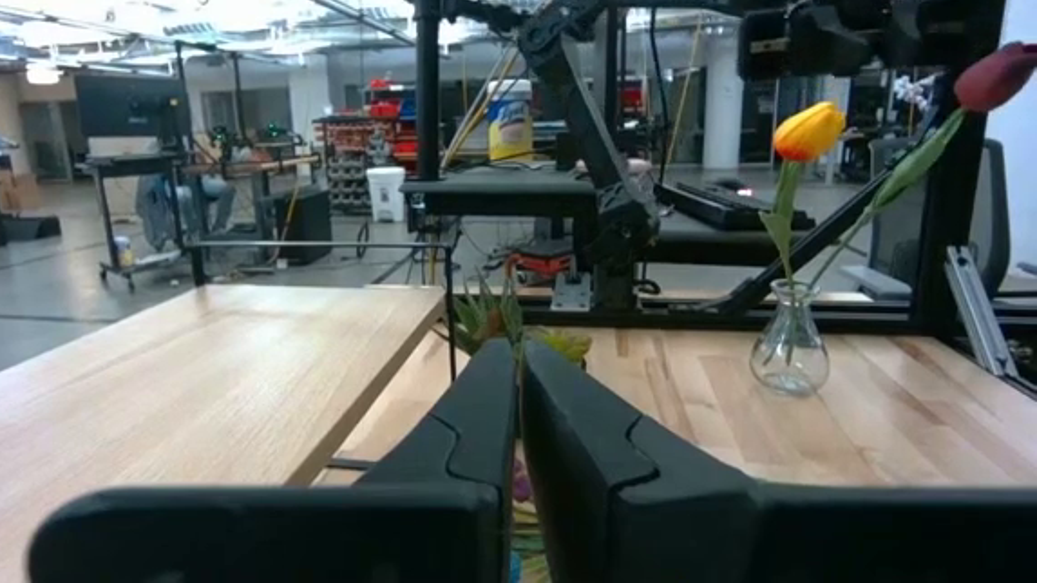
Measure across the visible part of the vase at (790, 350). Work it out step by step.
Real size ≈ 10.4 cm
Edge pixels: (790, 285), (790, 395)
Size in the image = 395 - 285 = 110 px
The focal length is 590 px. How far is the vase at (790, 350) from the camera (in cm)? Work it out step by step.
Distance from the camera = focal length × real size / size in the image = 590 × 10.4 / 110 = 55.8 cm
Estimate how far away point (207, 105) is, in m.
4.402
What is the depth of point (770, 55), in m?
0.531
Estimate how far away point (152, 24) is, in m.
4.377
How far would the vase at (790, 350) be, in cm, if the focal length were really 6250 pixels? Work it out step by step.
Distance from the camera = focal length × real size / size in the image = 6250 × 10.4 / 110 = 590.9 cm
